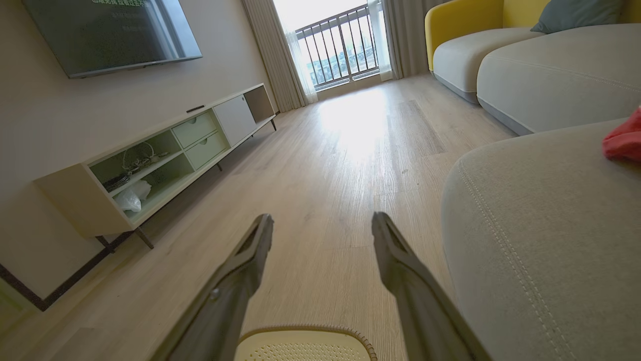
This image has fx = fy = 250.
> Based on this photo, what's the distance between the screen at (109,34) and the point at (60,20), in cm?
About 25.4 centimetres, straight-line.
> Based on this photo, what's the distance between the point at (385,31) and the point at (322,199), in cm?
About 287.1 centimetres, straight-line.
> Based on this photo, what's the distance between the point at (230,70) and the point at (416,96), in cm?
About 192.7 centimetres, straight-line.
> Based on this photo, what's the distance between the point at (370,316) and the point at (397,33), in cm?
About 332.2 centimetres, straight-line.
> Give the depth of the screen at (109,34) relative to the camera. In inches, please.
About 56.2 inches from the camera.
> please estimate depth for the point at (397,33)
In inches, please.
Close to 118.9 inches.
